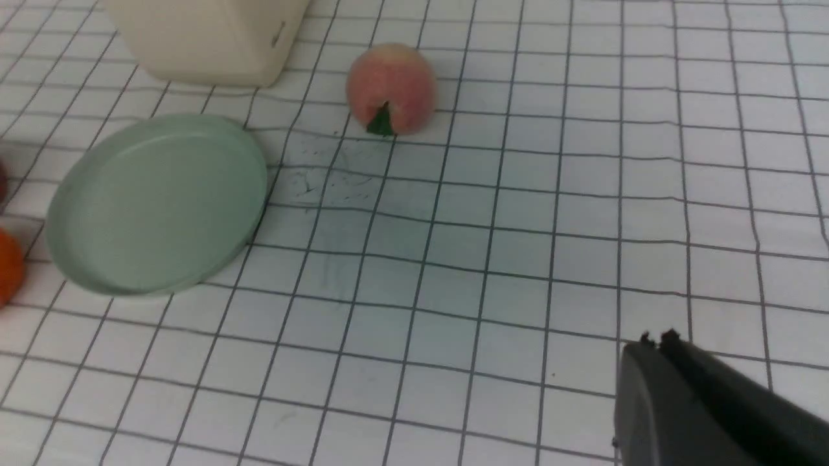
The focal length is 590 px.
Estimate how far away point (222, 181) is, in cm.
51.6
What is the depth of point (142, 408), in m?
0.421
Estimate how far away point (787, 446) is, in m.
0.079
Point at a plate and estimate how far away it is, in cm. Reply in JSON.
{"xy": [156, 203], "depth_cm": 51.4}
